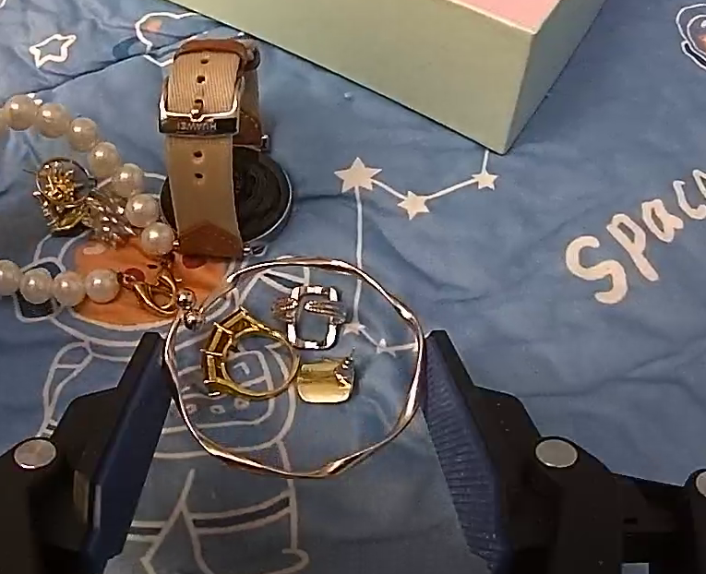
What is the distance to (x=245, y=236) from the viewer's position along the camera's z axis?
0.16m

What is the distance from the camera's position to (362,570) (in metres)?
0.12

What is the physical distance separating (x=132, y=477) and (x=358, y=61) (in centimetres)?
15.0

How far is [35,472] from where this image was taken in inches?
2.83

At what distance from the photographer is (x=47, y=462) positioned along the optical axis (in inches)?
2.90

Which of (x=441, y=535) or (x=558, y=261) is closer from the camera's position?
(x=441, y=535)

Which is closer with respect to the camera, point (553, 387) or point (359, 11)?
point (553, 387)

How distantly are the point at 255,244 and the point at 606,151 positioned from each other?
4.72 inches

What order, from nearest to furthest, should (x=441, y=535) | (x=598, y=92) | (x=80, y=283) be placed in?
(x=441, y=535), (x=80, y=283), (x=598, y=92)

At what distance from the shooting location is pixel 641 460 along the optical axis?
12.7 cm

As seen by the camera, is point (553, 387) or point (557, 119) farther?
point (557, 119)

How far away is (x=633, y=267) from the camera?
154 millimetres

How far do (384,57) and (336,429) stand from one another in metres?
0.12

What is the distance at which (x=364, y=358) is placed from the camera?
0.471 feet

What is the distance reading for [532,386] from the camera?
0.14 meters

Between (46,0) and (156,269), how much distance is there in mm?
170

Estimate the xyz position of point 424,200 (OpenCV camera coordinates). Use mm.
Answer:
(22, -25, 167)

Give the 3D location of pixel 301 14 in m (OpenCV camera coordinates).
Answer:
(-0.017, -0.094, 0.180)

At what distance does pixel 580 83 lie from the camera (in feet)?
0.63

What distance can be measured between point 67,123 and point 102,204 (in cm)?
3.0

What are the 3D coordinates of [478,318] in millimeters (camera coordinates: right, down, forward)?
(33, 9, 149)

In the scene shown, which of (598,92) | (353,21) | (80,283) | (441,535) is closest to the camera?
(441,535)

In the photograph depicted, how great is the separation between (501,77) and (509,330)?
7.1 centimetres
